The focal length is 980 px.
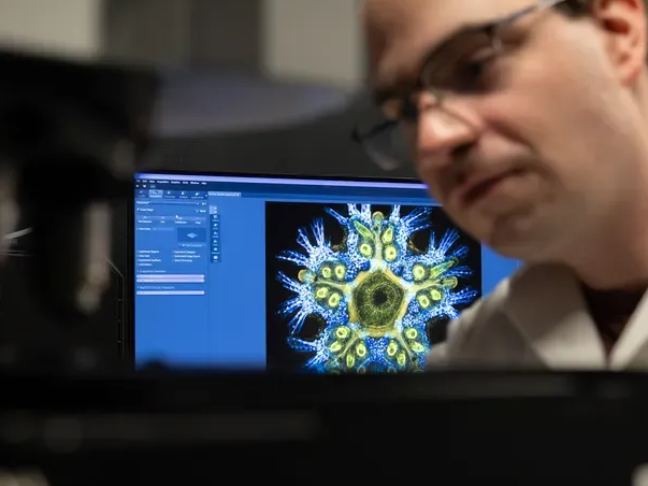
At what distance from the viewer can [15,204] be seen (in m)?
0.37

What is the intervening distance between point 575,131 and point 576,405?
16.1 inches

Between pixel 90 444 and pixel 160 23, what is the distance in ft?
0.65

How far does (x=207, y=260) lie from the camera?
3.77ft

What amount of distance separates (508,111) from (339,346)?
1.53ft

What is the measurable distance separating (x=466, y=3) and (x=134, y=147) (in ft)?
1.24

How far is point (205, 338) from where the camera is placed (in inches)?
44.9

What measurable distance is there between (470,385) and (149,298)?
31.4 inches

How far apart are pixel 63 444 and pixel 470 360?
2.16 feet

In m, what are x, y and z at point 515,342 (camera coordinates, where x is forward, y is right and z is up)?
(0.88, 0.17, -0.09)

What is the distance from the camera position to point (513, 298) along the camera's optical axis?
0.88 metres

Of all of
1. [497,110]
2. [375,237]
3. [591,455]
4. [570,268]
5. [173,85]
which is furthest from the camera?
[375,237]

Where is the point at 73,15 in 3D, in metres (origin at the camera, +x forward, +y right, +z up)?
(0.38, -0.10, 0.09)

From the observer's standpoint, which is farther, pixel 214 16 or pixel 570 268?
pixel 570 268

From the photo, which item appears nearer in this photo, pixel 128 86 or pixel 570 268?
pixel 128 86

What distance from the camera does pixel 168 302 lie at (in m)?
1.12

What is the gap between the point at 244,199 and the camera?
1166 millimetres

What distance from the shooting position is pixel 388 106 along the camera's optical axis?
0.68m

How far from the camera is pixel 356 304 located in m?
1.10

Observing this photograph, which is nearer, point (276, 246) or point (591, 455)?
point (591, 455)

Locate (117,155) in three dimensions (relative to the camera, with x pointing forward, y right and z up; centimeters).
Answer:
(38, -8, 3)

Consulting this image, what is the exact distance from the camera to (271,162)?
3.65 feet

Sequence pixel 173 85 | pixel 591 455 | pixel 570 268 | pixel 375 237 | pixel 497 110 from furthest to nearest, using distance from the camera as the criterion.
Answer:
pixel 375 237 → pixel 570 268 → pixel 497 110 → pixel 173 85 → pixel 591 455
